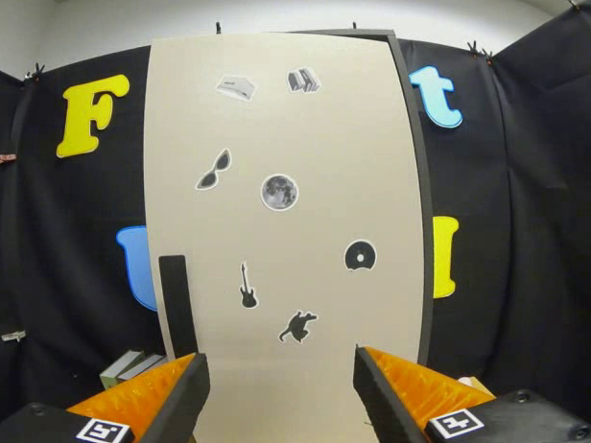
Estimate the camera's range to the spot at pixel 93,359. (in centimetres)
About 81 cm.
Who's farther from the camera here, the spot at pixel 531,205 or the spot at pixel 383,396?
The spot at pixel 531,205.
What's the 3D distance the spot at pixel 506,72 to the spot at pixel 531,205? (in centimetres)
About 62 cm.
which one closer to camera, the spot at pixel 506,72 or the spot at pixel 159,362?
The spot at pixel 159,362.
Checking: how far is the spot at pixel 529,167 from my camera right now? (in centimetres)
About 89 cm.
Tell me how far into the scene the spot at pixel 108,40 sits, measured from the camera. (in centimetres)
About 93 cm.
